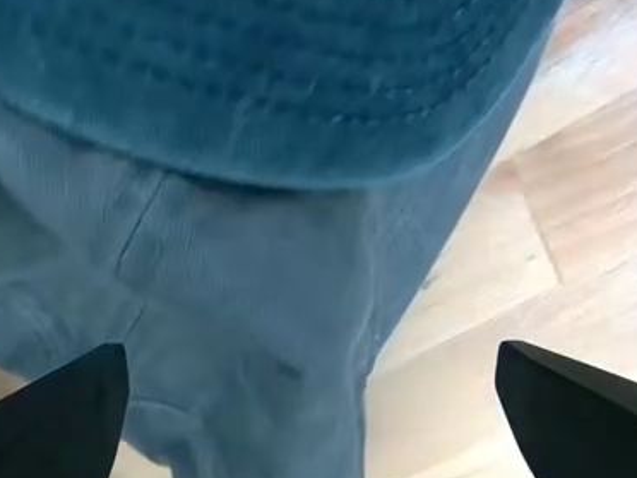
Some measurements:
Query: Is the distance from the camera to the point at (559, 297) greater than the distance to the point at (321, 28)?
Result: Yes.
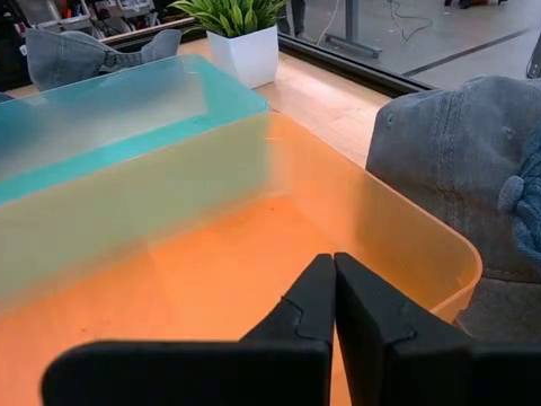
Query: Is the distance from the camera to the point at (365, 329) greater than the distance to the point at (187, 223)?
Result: No.
